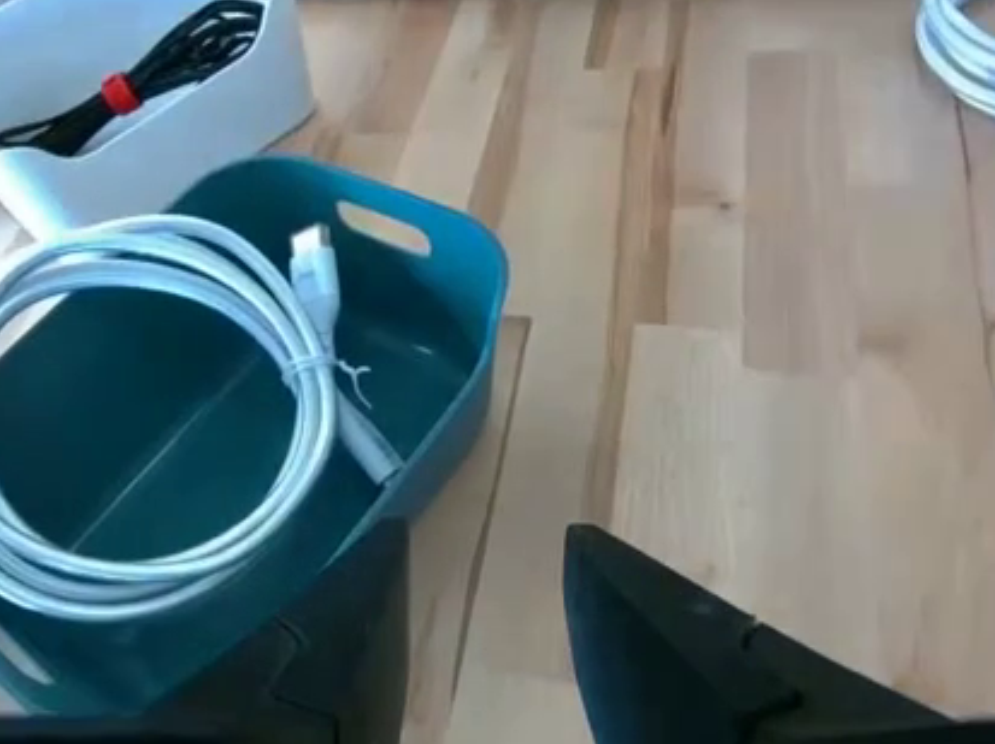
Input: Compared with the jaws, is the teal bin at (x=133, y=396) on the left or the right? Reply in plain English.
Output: Compared with the jaws, the teal bin at (x=133, y=396) is off to the left.
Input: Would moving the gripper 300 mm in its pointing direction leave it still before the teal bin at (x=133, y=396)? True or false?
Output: False.
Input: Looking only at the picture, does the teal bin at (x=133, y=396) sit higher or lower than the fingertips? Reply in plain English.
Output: The teal bin at (x=133, y=396) is higher in the picture.
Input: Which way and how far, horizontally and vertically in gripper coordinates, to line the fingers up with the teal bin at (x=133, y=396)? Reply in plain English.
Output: In the gripper's frame, pointing the fingers straight at the teal bin at (x=133, y=396) calls for a shift of 127 mm to the left and 45 mm down.
